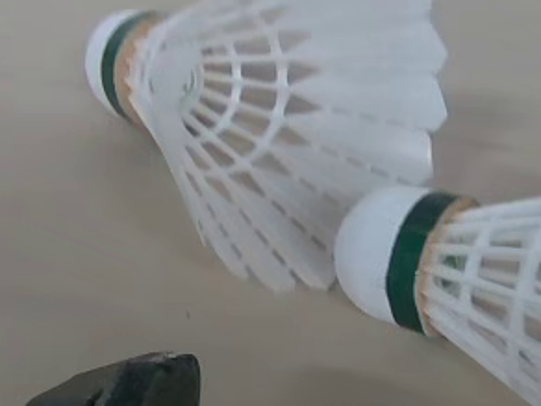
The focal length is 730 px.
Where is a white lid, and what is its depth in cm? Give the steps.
Pixel: (367, 232)
Edge pixels: (358, 305), (391, 187)
Apparent span = sqrt((391 - 358)**2 + (305 - 187)**2) = 123 px
Physical span ~ 2.2 cm
Distance = focal length * physical span / apparent span = 730 * 2.2 / 123 = 13.1 cm
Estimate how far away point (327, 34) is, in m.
0.150
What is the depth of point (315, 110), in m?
0.152
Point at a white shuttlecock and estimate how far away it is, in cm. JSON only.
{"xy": [286, 93], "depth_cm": 15.0}
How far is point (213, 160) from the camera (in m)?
0.150
